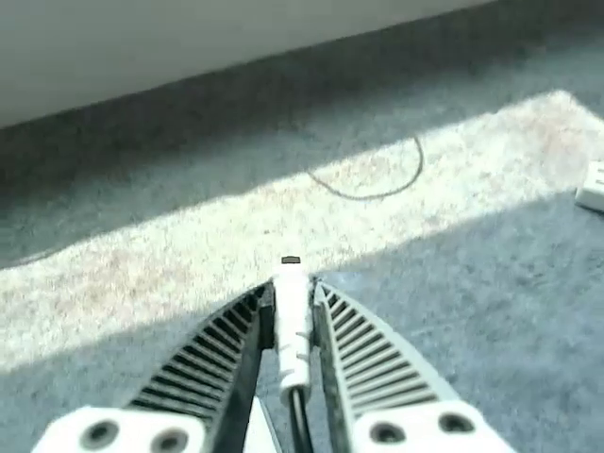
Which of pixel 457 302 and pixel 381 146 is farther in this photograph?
pixel 381 146

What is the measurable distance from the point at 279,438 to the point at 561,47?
51.5 centimetres

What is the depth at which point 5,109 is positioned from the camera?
0.34m

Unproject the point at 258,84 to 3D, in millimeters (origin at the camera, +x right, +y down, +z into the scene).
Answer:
(-49, -152, 460)

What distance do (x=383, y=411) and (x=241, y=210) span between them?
0.921ft

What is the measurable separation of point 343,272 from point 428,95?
23.5 centimetres

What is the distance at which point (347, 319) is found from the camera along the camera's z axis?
0.363ft

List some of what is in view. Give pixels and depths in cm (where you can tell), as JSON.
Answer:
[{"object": "white block", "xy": [592, 185]}, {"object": "white two-prong plug", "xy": [292, 320], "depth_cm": 12.5}]

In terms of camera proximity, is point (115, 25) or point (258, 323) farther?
point (115, 25)

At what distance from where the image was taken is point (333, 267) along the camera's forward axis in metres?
0.31

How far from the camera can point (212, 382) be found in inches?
3.63

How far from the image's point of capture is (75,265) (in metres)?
0.32

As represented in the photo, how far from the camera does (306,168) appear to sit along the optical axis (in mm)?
379

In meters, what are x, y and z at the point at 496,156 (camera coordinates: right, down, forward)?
(0.172, -0.062, 0.380)

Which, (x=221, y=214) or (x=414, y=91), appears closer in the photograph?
(x=221, y=214)

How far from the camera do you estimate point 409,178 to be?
36.6 centimetres

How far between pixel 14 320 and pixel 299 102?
1.019 feet

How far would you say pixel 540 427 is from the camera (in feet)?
0.81
